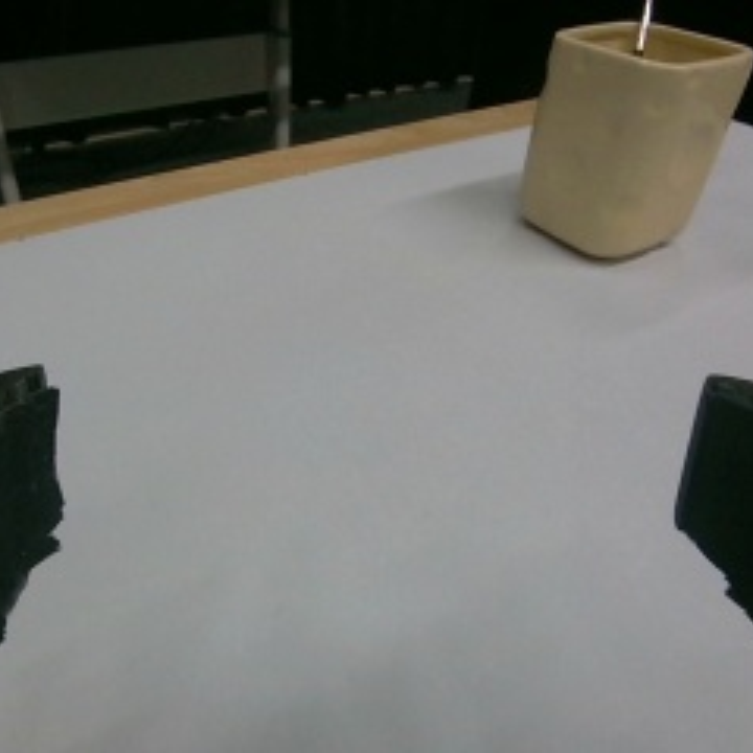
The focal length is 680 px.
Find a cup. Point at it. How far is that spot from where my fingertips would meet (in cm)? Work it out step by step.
Where the fingertips would meet: pixel (362, 422), depth ≈ 11.4 cm
Cup: pixel (635, 111), depth ≈ 34.2 cm
Forward = object depth − fingertip depth = 34.2 − 11.4 = 22.8 cm
Right of the fingertips ≈ 15.8 cm
Down from the fingertips ≈ -14.2 cm
Total distance = √(forward² + right² + down²) = √(22.8² + 15.8² + (-14.2)²) = 31.2 cm
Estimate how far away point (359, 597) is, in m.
0.22
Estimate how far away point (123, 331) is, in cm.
33.4
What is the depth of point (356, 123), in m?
2.34
